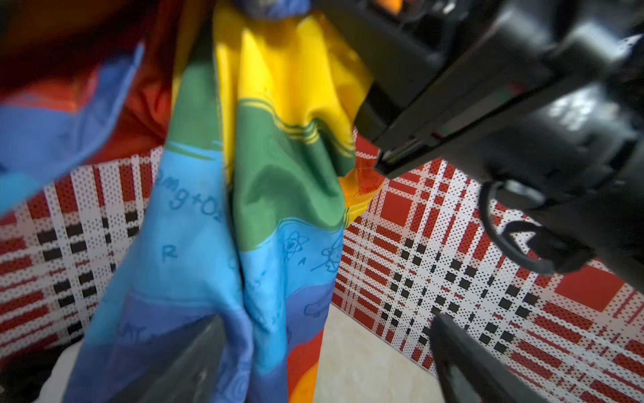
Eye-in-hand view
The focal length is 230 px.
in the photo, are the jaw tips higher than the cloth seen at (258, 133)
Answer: No.
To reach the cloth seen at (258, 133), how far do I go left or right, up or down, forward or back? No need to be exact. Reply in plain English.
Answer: Along the gripper's own axes, the cloth seen at (258, 133) is offset from the fingertips by 1 inch left, 3 inches up and 1 inch forward.
